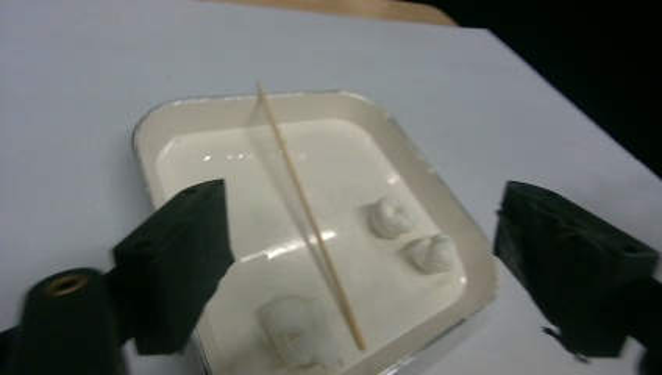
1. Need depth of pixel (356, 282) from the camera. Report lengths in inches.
6.3 inches
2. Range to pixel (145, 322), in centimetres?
6.3 centimetres
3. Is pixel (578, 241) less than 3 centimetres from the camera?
No
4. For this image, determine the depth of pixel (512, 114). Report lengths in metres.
0.338 metres
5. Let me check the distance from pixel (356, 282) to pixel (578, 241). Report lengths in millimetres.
106 millimetres
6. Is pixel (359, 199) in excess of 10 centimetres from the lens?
Yes
